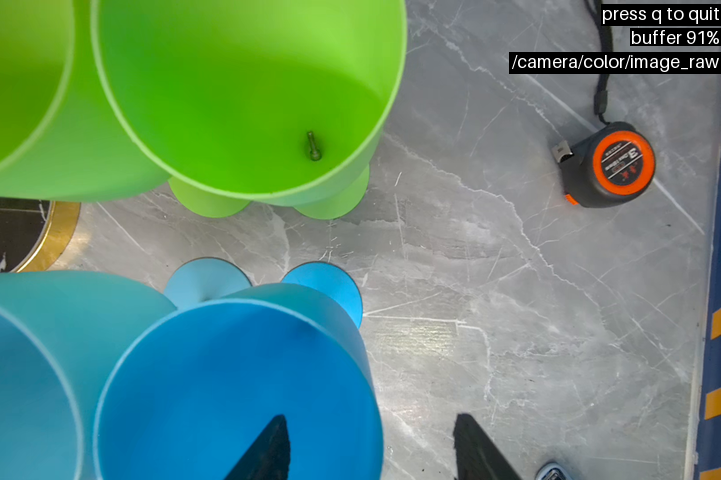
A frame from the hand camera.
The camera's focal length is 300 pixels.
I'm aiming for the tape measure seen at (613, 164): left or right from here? From what I can see, right.
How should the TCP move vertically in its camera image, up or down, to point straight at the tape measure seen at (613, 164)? Up, in the camera frame.
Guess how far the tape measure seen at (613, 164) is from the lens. Somewhere near 22.2cm.
